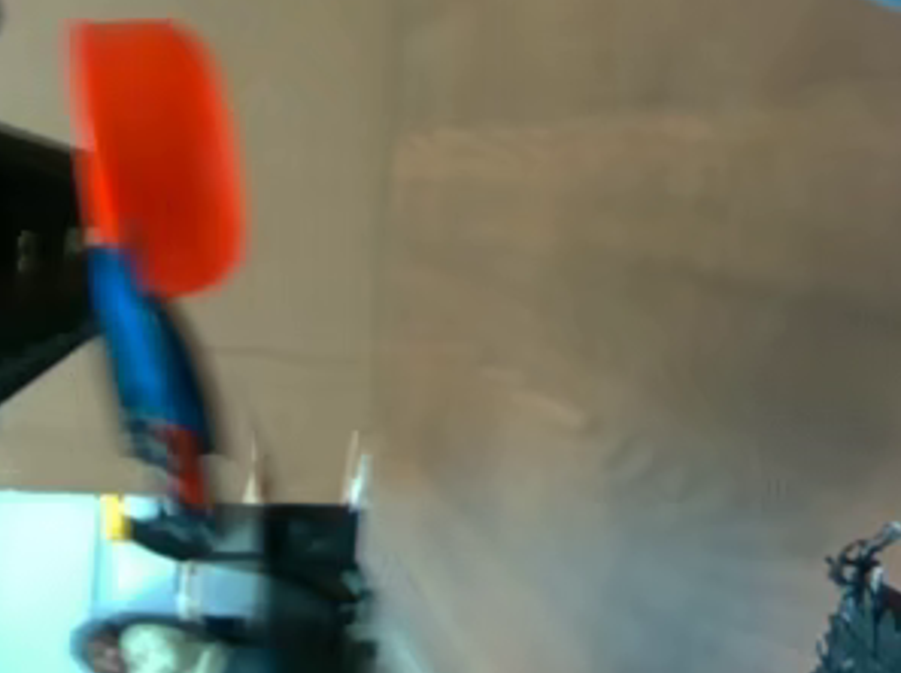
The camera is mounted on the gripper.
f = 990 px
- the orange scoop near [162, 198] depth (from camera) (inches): 7.5
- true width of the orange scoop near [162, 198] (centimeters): 3.1
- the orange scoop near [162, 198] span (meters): 0.058
